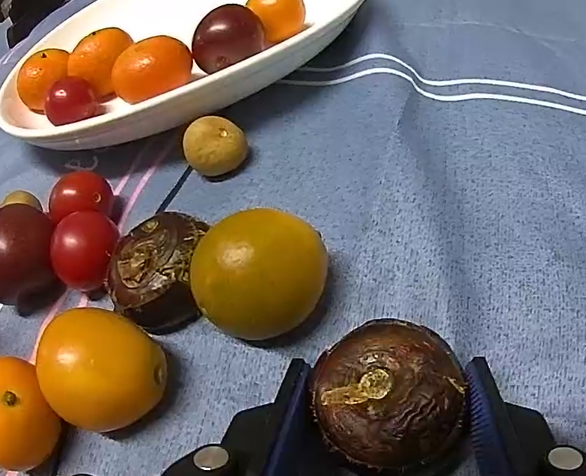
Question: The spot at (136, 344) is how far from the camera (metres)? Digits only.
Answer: 0.125

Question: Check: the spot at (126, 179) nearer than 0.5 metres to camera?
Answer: Yes

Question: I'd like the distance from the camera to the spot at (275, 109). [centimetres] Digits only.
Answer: 22.1

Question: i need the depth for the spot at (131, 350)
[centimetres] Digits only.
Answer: 12.3

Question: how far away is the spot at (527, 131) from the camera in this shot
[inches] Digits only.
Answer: 6.9

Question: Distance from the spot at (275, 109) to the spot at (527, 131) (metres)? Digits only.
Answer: 0.119

